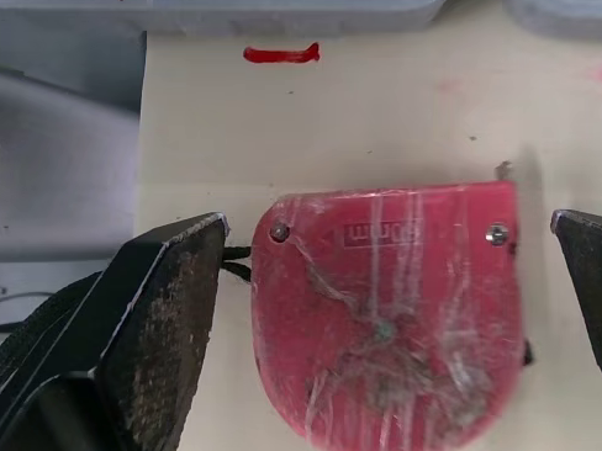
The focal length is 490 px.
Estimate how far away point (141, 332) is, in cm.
6.2
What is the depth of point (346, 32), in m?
0.12
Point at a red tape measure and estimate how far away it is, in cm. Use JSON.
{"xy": [380, 322], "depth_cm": 9.2}
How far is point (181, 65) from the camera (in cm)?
12.5
